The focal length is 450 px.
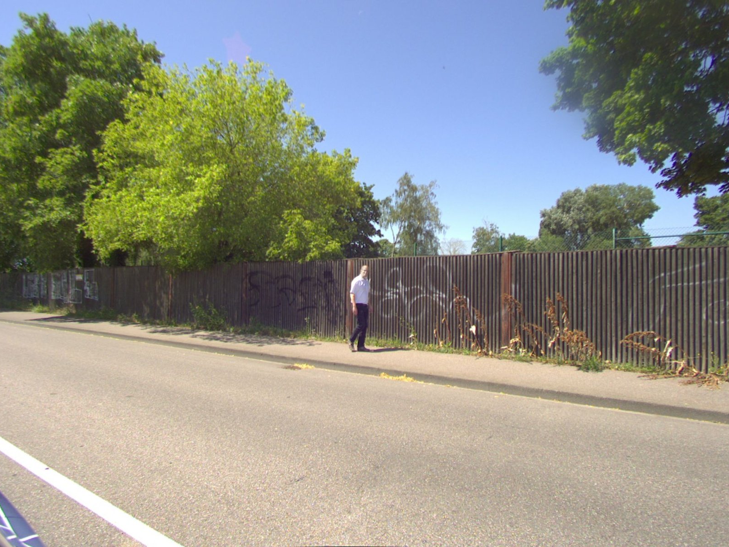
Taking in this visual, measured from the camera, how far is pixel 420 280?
409 inches

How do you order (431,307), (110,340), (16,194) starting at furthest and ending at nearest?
(16,194)
(110,340)
(431,307)

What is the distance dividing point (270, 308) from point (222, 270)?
7.95ft

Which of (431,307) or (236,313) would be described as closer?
(431,307)

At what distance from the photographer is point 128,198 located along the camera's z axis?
46.0ft

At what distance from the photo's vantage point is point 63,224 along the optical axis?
1769 cm

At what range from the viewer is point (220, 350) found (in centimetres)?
1049

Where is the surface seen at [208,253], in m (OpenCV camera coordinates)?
(-4.98, -0.62, 14.39)

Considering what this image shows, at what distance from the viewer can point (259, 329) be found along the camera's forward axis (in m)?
13.0

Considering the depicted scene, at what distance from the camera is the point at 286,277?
42.1ft

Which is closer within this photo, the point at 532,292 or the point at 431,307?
the point at 532,292

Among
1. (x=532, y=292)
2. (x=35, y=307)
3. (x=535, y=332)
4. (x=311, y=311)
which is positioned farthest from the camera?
(x=35, y=307)

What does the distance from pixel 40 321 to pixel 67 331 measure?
13.5 ft

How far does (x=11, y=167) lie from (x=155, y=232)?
10255mm

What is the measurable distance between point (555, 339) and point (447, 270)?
2.68m

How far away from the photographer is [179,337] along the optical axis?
41.6 feet

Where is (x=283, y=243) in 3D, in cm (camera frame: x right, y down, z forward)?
(-232, -84, 1293)

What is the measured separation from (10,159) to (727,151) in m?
24.0

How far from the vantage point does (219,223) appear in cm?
1451

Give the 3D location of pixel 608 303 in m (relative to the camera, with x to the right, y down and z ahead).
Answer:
(4.35, 0.51, 8.25)

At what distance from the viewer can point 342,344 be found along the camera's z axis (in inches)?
389

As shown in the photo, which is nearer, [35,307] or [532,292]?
[532,292]

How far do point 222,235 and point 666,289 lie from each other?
10.3 m
